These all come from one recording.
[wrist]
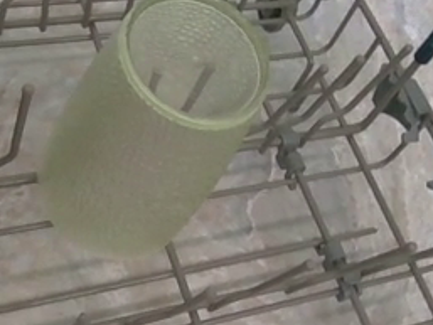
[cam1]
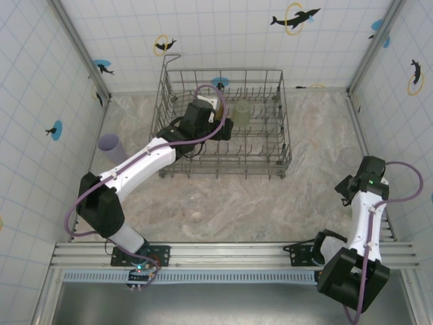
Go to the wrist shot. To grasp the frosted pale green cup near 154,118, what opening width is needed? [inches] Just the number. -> 2.6
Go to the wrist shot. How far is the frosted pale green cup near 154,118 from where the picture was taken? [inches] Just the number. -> 9.0
